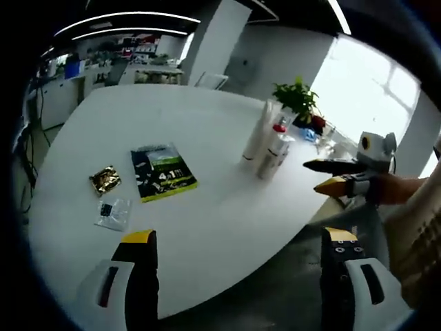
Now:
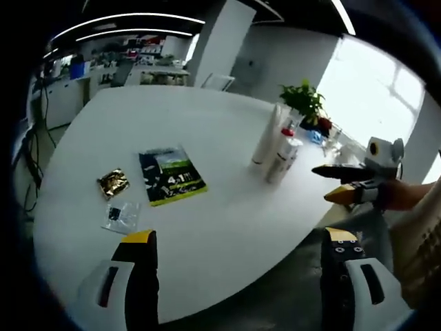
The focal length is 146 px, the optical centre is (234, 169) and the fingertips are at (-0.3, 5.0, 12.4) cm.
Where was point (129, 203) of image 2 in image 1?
[120, 200]
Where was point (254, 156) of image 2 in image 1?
[245, 152]
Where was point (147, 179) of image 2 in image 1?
[139, 176]
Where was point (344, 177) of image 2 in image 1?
[335, 171]
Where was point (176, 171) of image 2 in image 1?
[167, 167]
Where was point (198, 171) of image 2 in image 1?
[189, 167]
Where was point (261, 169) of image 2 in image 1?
[252, 165]
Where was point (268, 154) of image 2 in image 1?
[259, 150]
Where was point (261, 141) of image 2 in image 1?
[252, 137]
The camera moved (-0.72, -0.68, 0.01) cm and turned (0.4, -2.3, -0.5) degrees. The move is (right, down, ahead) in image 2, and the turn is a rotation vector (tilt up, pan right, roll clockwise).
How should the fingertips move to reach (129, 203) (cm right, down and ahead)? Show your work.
In image 1: (120, 200)
Lens distortion: too large to triangulate
Depth by eye ~ 19.7 cm
Right of the camera ~ -18.1 cm
Down from the camera ~ 5.9 cm
Offset = (right, down, depth) - fingertips = (-18.1, 5.9, 19.7) - (-0.3, 5.0, 12.4) = (-17.8, 0.9, 7.3) cm
Is that point where the fingertips would close? no
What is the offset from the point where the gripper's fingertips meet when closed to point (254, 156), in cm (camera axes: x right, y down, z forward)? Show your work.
In image 1: (245, 152)
Lens distortion: small
Without the rotation = (245, 152) rotated by (-0.4, 2.3, 0.5) degrees = (251, 153)
Parallax in x = 251 - 254 = -3 px, too small to triangulate
Depth by eye ~ 35.8 cm
Right of the camera = (x - centre x) * depth / focal length = (254 - 234) * 35.8 / 146 = 4.9 cm
Down from the camera = (y - centre y) * depth / focal length = (156 - 169) * 35.8 / 146 = -3.2 cm
Offset = (right, down, depth) - fingertips = (4.9, -3.2, 35.8) - (-0.3, 5.0, 12.4) = (5.2, -8.2, 23.4) cm
Is that point where the fingertips would close? no
